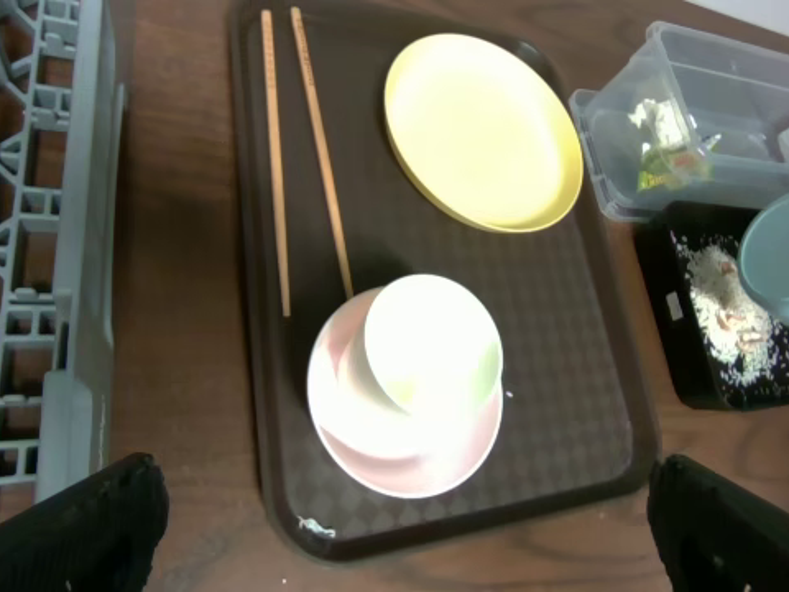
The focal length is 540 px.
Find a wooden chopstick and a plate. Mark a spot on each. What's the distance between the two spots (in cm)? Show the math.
Wooden chopstick: pixel (309, 96), depth ≈ 39.0 cm
Plate: pixel (482, 129), depth ≈ 45.1 cm
Offset across the image ≈ 13.5 cm
Depth offset = 45.1 - 39.0 = 6.1 cm
Distance = sqrt(offset across the image^2 + depth offset^2) = sqrt(13.5^2 + 6.1^2) = 14.8 cm
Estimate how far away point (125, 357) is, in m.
0.292
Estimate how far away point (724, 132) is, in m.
0.595
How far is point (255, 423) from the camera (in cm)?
30.8
